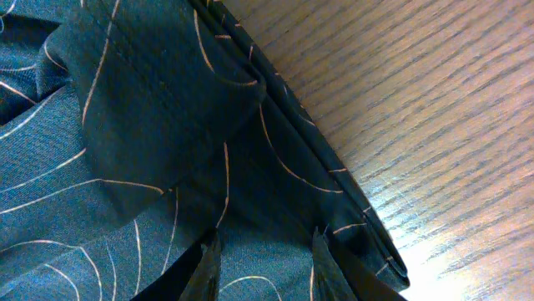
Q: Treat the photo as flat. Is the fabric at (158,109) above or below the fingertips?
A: The fabric at (158,109) appears above the fingertips in the photo.
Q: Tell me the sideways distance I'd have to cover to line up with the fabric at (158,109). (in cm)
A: That's 3.4 centimeters left.
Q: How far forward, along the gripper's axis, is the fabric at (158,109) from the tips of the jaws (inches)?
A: Still 0.5 inches.
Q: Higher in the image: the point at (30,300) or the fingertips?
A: In the image, the fingertips appear higher than the point at (30,300).
